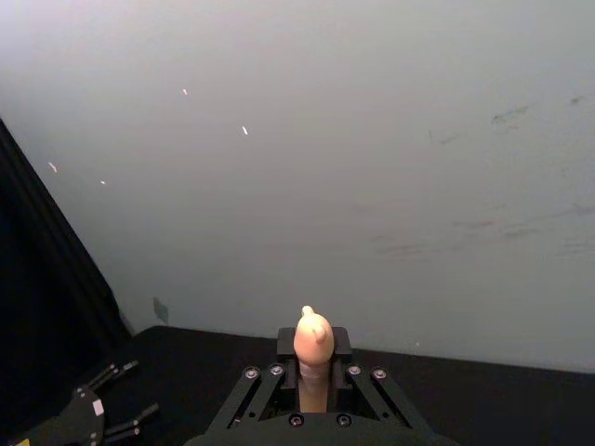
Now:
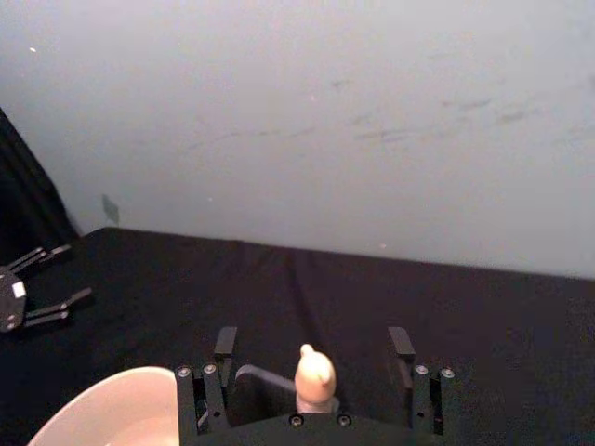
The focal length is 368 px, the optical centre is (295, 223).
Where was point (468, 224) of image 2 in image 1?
[492, 324]
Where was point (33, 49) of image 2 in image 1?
[103, 182]
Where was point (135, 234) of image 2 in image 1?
[183, 333]
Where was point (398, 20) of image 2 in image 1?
[405, 162]
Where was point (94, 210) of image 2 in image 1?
[145, 311]
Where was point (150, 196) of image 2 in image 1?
[197, 298]
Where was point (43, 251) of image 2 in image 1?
[115, 368]
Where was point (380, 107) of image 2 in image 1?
[399, 226]
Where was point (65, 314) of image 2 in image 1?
[137, 430]
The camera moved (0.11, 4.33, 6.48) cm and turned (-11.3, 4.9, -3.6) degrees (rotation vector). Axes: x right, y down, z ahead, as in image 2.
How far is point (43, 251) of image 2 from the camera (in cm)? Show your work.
In image 1: (115, 368)
Lens distortion: small
Without the rotation = (115, 368) rotated by (11.3, -4.9, 3.6) degrees = (79, 282)
Parallax in x = 79 - 43 = 36 px
Pixels from centre = 79 - 295 = -216 px
Depth = (focal length × move right - pixels from centre × move ahead) / parallax = (368 × 0.11 - (-216) × 6.48) / 36 = (40.48 - (-1399.68)) / 36 = 1440.16 / 36 = 40.0 cm
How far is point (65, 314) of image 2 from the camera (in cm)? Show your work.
In image 1: (137, 430)
Lens distortion: small
Without the rotation = (137, 430) rotated by (11.3, -4.9, 3.6) degrees = (103, 339)
Parallax in x = 103 - 65 = 38 px
Pixels from centre = 103 - 295 = -192 px
Depth = (focal length × move right - pixels from centre × move ahead) / parallax = (368 × 0.11 - (-192) × 6.48) / 38 = (40.48 - (-1244.16)) / 38 = 1284.64 / 38 = 33.8 cm
